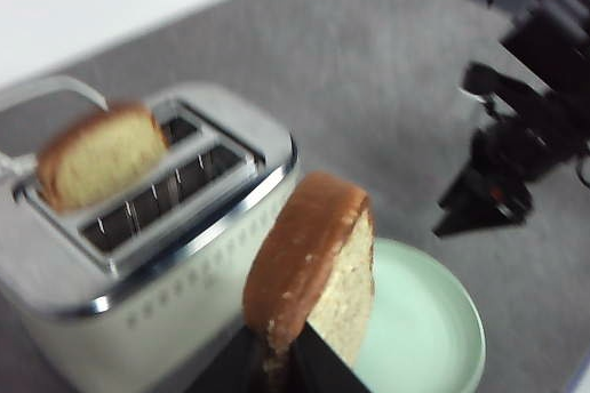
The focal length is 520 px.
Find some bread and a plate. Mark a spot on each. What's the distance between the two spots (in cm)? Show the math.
Bread: at (110, 147), depth ≈ 39.9 cm
Plate: at (420, 363), depth ≈ 51.8 cm
Difference in the image plane ≈ 33.6 cm
Depth difference = 51.8 - 39.9 = 11.9 cm
Total distance = √(difference in the image plane² + depth difference²) = √(33.6² + 11.9²) = 35.6 cm
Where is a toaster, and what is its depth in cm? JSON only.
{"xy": [122, 285], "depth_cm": 34.8}
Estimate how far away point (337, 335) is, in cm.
14.2
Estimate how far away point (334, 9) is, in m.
0.96
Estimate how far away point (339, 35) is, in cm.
90.6
